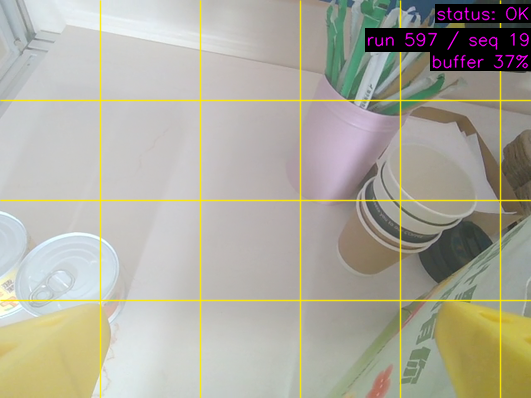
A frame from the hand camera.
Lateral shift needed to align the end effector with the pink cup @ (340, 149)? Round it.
8 centimetres right.

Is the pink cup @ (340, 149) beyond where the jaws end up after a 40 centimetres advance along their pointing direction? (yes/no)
No.

